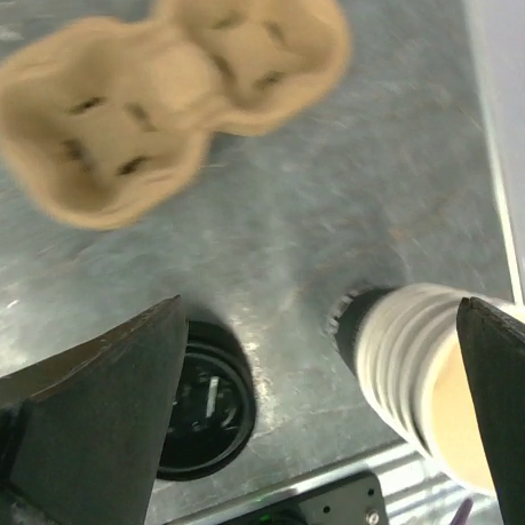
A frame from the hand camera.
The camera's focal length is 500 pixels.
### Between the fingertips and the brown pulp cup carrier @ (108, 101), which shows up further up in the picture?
the brown pulp cup carrier @ (108, 101)

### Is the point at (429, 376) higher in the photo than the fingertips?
no

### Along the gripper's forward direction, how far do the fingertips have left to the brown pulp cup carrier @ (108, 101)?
19.3 cm

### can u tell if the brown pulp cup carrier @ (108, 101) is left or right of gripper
left

